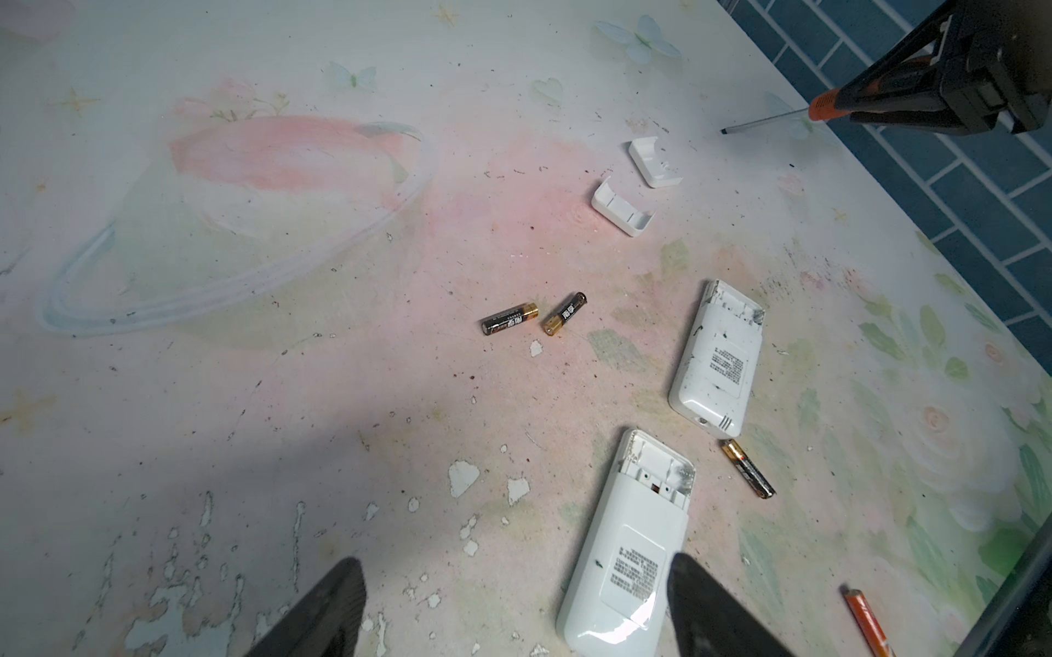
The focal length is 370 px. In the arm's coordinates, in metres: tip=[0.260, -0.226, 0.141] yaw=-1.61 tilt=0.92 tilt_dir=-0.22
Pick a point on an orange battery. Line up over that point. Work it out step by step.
Orange battery: at (856, 600)
Spot straight below the gripper: (452, 555)
Offset right in the picture ≈ 0.273 m
Offset up in the picture ≈ -0.028 m
Picture right, in the arm's axes = (cos(yaw), sin(yaw)) = (cos(-1.61), sin(-1.61)) = (-0.039, -0.999)
Picture up, in the arm's axes = (-sin(yaw), cos(yaw)) = (0.999, -0.039)
Move = offset right × picture right + offset up × picture up = 0.273 × (-0.039, -0.999) + (-0.028) × (0.999, -0.039) = (-0.039, -0.272) m
Goal = tip + move = (0.260, -0.226) + (-0.039, -0.272) = (0.221, -0.498) m
Length of the move = √((-0.039)² + (-0.272)²) = 0.275 m
Lined up before moving (within 0.02 m)? 0.275 ≥ 0.02, so no
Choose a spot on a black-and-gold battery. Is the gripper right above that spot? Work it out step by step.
Black-and-gold battery: at (520, 313)
Spot straight below the gripper: (452, 555)
Offset right in the picture ≈ 0.038 m
Offset up in the picture ≈ 0.150 m
Picture right, in the arm's axes = (cos(yaw), sin(yaw)) = (cos(-1.61), sin(-1.61)) = (-0.039, -0.999)
Picture up, in the arm's axes = (-sin(yaw), cos(yaw)) = (0.999, -0.039)
Move = offset right × picture right + offset up × picture up = 0.038 × (-0.039, -0.999) + 0.150 × (0.999, -0.039) = (0.148, -0.044) m
Goal = tip + move = (0.260, -0.226) + (0.148, -0.044) = (0.408, -0.270) m
Length of the move = √(0.148² + (-0.044)²) = 0.154 m
Lined up (within 0.02 m)? 0.154 ≥ 0.02, so no
